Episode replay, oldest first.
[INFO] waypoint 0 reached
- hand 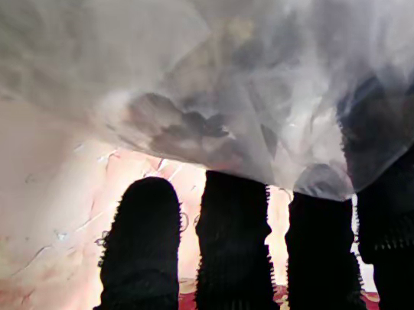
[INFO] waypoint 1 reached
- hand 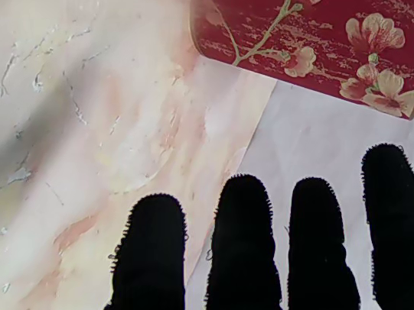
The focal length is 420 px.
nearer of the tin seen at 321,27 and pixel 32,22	pixel 32,22
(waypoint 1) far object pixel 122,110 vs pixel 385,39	pixel 122,110
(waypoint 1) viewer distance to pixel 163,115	13.3 inches
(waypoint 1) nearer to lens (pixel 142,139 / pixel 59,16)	pixel 59,16
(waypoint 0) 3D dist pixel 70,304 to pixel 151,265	5.6 inches
